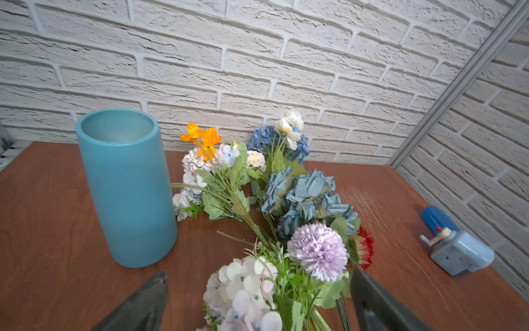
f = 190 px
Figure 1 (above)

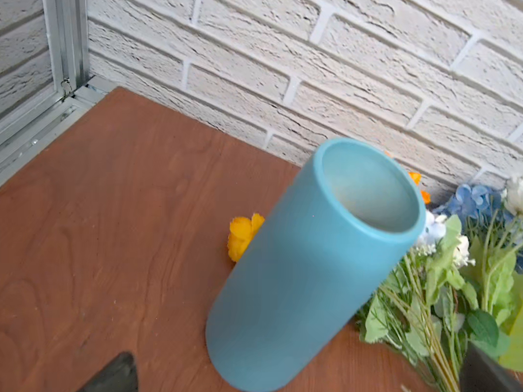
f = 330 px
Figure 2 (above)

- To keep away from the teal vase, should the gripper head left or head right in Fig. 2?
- left
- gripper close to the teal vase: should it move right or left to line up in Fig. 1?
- left
